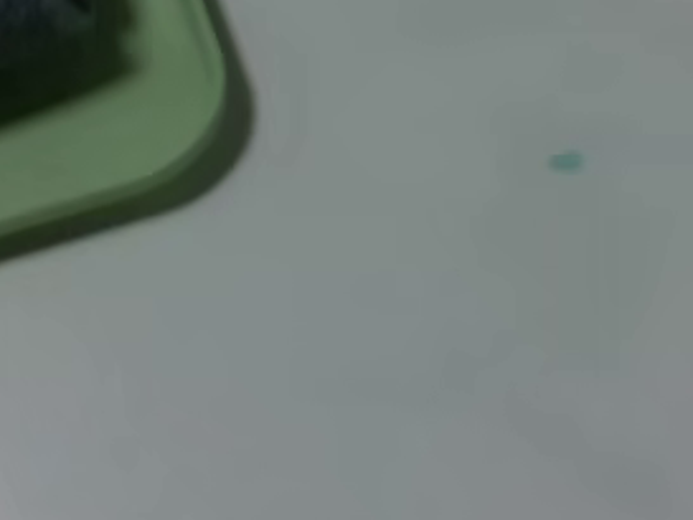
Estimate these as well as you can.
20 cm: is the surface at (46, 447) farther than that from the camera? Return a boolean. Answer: true
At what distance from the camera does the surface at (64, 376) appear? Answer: 39.6 cm
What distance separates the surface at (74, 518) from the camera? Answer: 37.8 cm
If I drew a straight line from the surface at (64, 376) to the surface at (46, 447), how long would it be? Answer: 1.9 cm
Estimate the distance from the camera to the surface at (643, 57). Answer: 43.4 cm
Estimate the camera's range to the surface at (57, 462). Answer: 38.5 cm
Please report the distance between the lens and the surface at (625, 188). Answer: 41.4 cm
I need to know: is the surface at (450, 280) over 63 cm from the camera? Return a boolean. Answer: false
